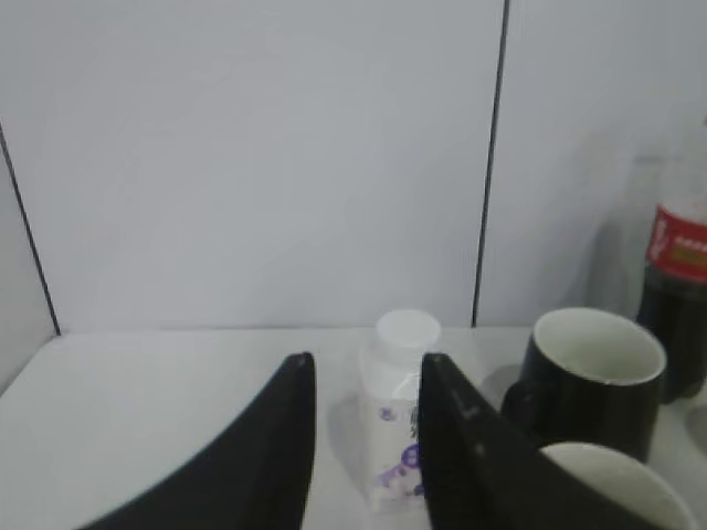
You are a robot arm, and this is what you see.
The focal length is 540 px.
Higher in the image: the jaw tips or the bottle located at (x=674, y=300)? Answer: the bottle located at (x=674, y=300)
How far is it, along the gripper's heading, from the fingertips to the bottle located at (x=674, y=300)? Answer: about 0.256 meters
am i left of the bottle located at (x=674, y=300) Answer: yes
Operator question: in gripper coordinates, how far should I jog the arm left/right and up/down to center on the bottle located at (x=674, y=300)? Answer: right 0.226 meters, down 0.102 meters
